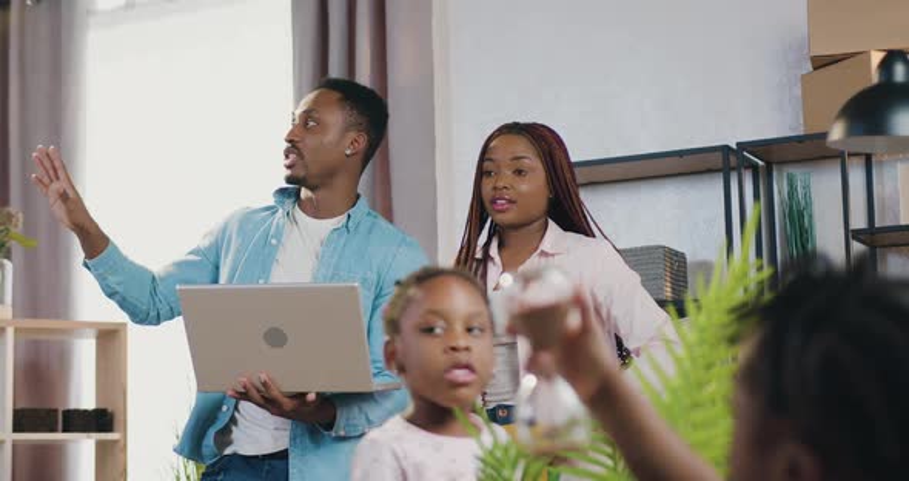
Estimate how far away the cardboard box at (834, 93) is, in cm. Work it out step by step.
Endpoints: (881, 51), (803, 132)
True size ≈ 28.6 cm
Apparent size = sqrt((881 - 803)^2 + (132 - 51)^2) = 112 px
Focal length ≈ 1420 px
Distance from the camera = focal length * true size / apparent size = 1420 * 28.6 / 112 = 362.6 cm
